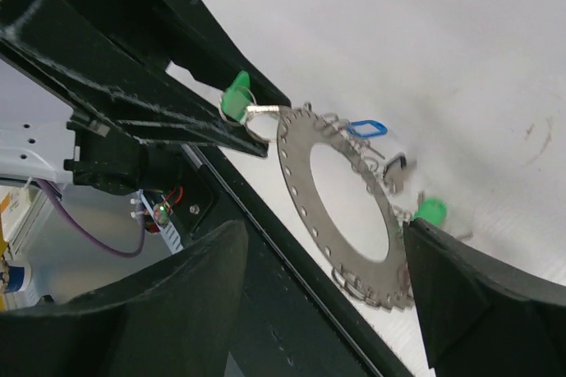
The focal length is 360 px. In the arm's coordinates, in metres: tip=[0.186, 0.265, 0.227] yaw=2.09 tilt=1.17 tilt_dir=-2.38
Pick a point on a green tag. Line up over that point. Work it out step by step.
Green tag: at (236, 102)
Spot straight below the gripper: (441, 245)
Offset right in the picture ≈ -0.043 m
Offset up in the picture ≈ 0.062 m
Picture right, in the arm's axes = (cos(yaw), sin(yaw)) = (cos(2.09), sin(2.09)) = (-0.496, 0.868)
Picture up, in the arm's axes = (-sin(yaw), cos(yaw)) = (-0.868, -0.496)
Move = offset right × picture right + offset up × picture up = -0.043 × (-0.496, 0.868) + 0.062 × (-0.868, -0.496) = (-0.032, -0.068) m
New position = tip + move = (0.186, 0.265) + (-0.032, -0.068) = (0.154, 0.197) m
Distance to move = √((-0.032)² + (-0.068)²) = 0.075 m
Lined up to begin with (within 0.02 m)? 0.075 ≥ 0.02, so no
